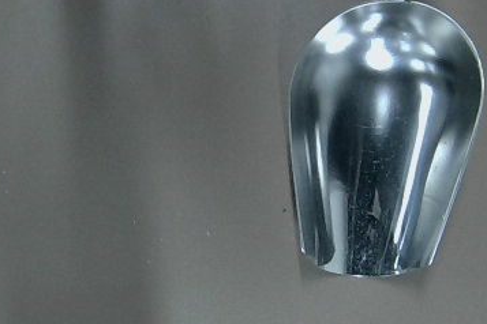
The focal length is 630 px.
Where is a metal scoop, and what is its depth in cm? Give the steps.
Position in the image: (389, 81)
Endpoints: (295, 71), (482, 71)
Size in the image = 482 - 295 = 187 px
Actual size ~ 9.1 cm
Distance from the camera = focal length * actual size / size in the image = 630 * 9.1 / 187 = 30.7 cm
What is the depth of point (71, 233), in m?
0.366
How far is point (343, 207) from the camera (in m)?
0.334
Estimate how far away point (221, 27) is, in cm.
36.3
